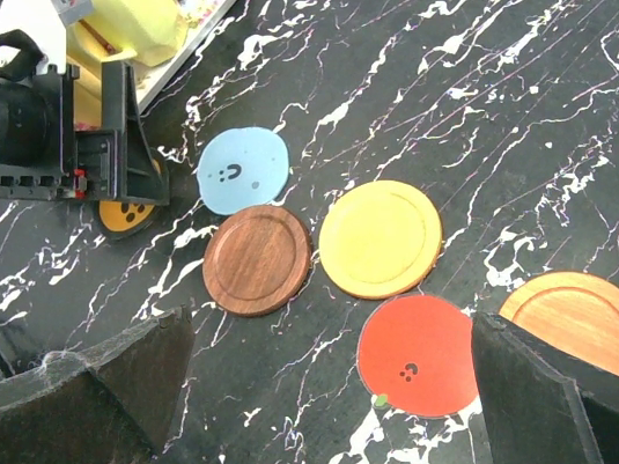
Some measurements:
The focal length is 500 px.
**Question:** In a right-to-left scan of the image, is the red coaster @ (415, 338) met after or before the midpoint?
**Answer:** Before

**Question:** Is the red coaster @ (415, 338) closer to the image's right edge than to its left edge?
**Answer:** Yes

